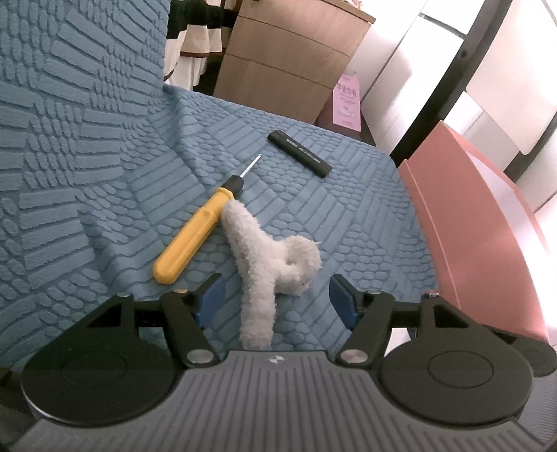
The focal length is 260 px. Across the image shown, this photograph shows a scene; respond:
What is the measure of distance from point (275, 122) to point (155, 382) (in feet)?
1.111

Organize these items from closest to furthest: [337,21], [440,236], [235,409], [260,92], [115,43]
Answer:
[235,409] → [115,43] → [440,236] → [337,21] → [260,92]

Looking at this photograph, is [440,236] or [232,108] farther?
[232,108]

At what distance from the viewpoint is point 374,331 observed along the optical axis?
0.072 m

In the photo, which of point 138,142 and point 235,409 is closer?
point 235,409

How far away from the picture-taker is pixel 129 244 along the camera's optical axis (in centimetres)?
17.7

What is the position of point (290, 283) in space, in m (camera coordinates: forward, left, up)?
(0.168, -0.008, -0.043)

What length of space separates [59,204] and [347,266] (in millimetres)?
252

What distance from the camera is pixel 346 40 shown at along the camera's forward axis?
0.693m

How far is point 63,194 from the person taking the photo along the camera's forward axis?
0.142 meters

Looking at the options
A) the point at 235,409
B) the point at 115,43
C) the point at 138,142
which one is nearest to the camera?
the point at 235,409

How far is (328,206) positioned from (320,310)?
11.7 centimetres

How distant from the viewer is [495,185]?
38.1 centimetres

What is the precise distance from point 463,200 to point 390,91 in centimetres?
107.7

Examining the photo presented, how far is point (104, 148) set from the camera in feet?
0.624

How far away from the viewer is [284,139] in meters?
0.304

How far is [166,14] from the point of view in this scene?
0.690ft

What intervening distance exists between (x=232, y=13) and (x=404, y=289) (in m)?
0.909

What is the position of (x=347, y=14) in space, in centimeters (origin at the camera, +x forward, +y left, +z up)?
(61.3, -21.7, 64.6)

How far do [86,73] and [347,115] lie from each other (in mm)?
1129

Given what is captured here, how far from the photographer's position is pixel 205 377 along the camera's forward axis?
0.168 ft

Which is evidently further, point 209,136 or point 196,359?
point 209,136

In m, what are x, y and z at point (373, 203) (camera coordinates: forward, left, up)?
(0.308, -0.117, 0.017)
